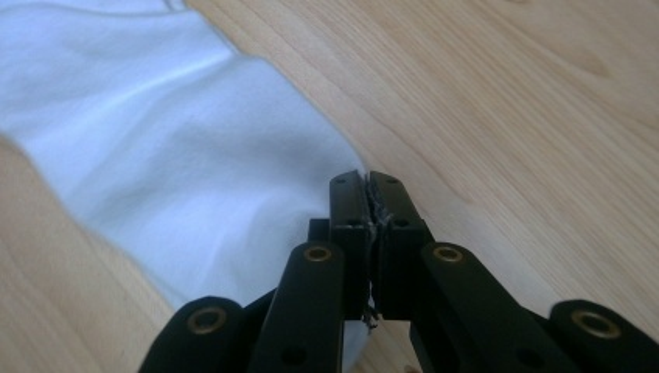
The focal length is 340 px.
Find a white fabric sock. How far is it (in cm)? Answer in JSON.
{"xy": [182, 148], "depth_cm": 11.1}
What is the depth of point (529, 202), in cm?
13.9
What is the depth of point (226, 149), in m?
0.115
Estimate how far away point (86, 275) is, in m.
0.119
